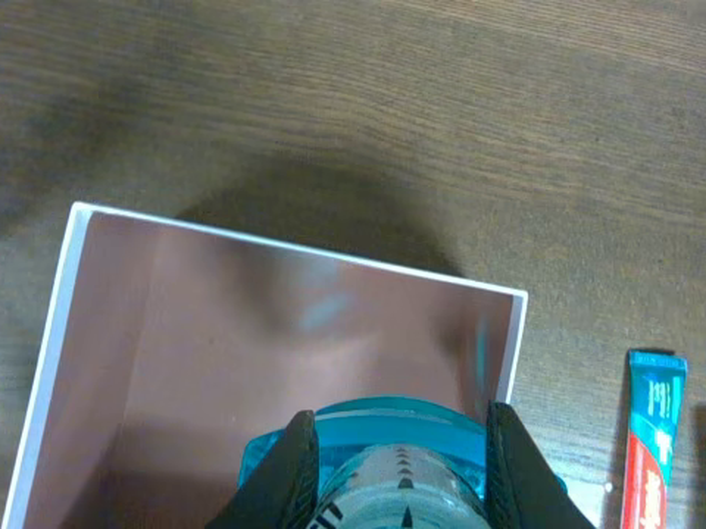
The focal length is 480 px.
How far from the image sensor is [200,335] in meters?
0.289

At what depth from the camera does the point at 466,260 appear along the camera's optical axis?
29.2cm

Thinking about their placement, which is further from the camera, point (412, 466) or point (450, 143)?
point (450, 143)

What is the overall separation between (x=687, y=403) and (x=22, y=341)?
410 mm

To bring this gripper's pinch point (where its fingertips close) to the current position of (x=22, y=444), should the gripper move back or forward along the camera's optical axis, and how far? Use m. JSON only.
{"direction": "forward", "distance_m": 0.101}

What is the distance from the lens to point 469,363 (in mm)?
291

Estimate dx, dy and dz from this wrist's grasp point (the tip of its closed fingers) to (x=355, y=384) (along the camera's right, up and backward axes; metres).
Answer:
(-0.003, -0.038, -0.195)

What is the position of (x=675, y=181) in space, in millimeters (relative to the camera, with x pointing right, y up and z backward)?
(208, 54, -295)

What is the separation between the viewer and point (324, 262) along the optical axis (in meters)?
0.290

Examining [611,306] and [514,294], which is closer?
[514,294]

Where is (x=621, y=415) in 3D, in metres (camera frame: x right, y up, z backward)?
(0.170, -0.095, -0.292)

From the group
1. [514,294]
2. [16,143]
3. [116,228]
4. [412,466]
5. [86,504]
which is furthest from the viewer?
[16,143]

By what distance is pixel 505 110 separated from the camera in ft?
0.966

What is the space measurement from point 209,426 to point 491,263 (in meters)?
0.197

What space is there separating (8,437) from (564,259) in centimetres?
35.0

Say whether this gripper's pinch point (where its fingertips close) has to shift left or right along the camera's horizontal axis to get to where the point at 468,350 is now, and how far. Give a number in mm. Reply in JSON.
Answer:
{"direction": "right", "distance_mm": 67}

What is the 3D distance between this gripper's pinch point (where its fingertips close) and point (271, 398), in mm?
206

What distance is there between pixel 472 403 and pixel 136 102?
27.4 cm

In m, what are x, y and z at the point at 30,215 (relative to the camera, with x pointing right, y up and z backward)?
(-0.190, 0.029, -0.289)

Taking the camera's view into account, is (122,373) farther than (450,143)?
No

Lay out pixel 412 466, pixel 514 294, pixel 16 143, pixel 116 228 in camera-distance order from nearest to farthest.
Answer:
pixel 412 466 < pixel 514 294 < pixel 116 228 < pixel 16 143

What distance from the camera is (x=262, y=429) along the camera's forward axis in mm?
288

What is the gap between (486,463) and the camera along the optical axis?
74 mm

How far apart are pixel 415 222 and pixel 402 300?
0.159ft

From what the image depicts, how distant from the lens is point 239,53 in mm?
293

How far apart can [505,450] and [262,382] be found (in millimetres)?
233

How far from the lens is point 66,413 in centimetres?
21.2
